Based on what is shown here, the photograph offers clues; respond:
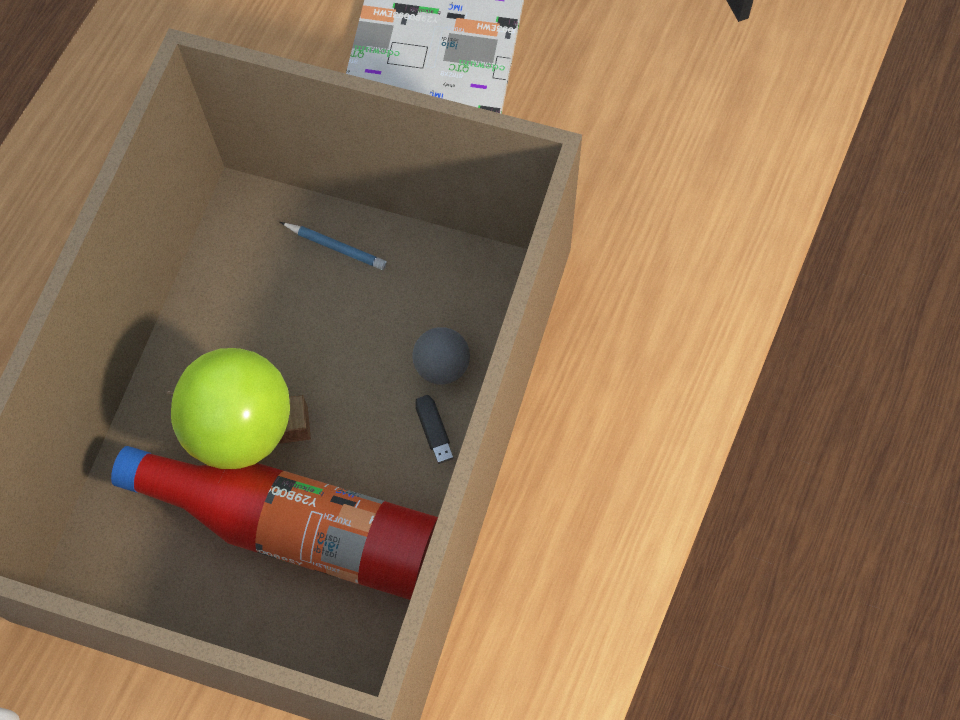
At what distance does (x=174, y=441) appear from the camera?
98.0cm

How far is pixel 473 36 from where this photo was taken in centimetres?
110.5

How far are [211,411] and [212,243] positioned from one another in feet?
0.711

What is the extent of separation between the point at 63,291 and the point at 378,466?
260 mm

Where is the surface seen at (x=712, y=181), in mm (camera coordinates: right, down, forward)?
(187, -144, 1059)

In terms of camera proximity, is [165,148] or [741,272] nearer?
[165,148]

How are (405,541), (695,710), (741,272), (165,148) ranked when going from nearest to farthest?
(405,541) < (165,148) < (741,272) < (695,710)

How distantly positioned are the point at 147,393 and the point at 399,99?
0.300 m

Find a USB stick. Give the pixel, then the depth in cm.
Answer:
[433,428], 97.3 cm

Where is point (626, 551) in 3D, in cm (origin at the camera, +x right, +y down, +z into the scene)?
(10.5, 13.8, 94.6)

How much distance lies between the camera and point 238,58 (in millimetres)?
909

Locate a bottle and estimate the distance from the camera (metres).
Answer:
(290, 518), 0.895 metres

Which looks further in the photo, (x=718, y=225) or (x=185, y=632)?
(x=718, y=225)

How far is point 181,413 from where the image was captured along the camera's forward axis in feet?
2.888

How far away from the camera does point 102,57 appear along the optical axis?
111.5 cm

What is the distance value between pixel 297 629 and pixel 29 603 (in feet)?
0.700

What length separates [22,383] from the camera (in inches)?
32.63

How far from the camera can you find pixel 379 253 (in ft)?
3.401

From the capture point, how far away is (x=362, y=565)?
890 millimetres
